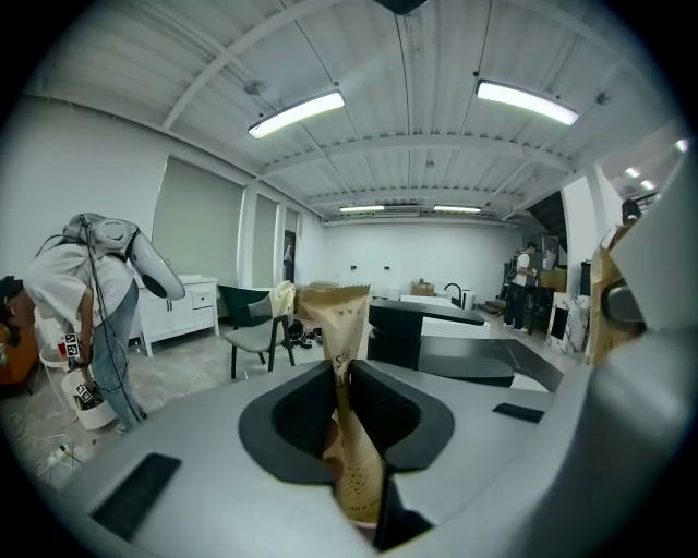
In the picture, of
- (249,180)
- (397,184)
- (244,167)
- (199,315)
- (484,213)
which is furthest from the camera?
(484,213)

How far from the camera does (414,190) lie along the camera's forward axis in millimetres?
3327

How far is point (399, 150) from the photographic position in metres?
2.155

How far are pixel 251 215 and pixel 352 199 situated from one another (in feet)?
7.742

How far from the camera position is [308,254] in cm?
477.8

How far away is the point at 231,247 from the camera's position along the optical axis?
2668mm

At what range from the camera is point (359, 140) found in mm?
1993

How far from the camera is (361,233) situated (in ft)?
16.271

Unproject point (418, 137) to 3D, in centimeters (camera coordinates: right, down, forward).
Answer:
(99.4, -193.9, 172.4)

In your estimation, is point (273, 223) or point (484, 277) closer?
point (273, 223)

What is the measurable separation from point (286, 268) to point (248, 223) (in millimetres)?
1705

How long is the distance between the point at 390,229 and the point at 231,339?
4.714 m

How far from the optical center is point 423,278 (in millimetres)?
4621

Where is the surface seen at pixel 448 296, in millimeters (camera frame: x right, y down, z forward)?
(3097, 530, 4443)

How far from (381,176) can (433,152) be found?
45.91 inches

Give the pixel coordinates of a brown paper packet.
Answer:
(339,310)

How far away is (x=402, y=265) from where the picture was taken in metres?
4.734

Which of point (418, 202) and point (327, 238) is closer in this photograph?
point (418, 202)
